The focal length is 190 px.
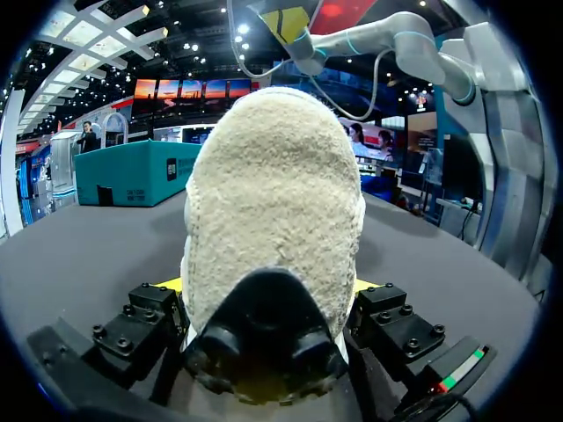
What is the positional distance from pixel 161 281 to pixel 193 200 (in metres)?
0.116

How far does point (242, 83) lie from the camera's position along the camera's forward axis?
4.469 metres

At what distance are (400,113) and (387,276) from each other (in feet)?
16.199

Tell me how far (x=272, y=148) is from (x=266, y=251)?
3.7cm

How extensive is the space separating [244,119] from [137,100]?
21.368ft

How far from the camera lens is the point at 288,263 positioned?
0.061 meters

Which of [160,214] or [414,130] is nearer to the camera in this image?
[160,214]

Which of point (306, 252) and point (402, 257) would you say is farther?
point (402, 257)

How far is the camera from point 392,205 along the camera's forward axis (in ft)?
1.462

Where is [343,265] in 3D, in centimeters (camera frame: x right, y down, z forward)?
(2.5, 2.1, 6.5)

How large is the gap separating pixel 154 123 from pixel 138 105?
0.934 m

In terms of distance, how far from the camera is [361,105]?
3019 mm

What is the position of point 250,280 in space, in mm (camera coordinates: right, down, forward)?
(-8, 23, 58)

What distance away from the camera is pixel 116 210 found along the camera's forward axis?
0.962 feet

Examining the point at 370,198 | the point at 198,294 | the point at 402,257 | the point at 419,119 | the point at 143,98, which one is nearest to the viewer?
the point at 198,294

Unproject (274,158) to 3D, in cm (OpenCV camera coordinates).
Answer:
(0.0, -1.9, 6.7)

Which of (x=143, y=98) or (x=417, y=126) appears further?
(x=143, y=98)

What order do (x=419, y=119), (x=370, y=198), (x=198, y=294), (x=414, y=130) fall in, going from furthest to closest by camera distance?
(x=414, y=130), (x=419, y=119), (x=370, y=198), (x=198, y=294)

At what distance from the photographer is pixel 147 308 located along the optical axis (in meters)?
0.061

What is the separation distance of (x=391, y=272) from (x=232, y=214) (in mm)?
177

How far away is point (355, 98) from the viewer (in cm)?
294.8

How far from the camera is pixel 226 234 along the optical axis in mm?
63

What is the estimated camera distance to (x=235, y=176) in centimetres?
6.7
